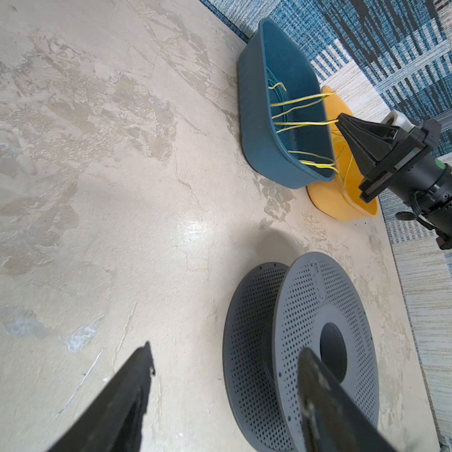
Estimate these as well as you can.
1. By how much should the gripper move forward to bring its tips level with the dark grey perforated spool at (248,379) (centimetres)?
about 10.3 cm
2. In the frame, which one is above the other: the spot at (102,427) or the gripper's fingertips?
the gripper's fingertips
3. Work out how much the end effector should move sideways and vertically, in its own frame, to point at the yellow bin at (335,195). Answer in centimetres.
19.0 cm right / 6.9 cm down
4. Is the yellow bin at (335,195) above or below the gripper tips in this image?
above
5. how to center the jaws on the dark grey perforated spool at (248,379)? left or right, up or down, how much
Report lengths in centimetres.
2.6 cm right / 16.9 cm down
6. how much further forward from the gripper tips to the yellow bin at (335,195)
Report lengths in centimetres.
about 33.1 cm
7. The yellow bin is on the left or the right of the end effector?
right
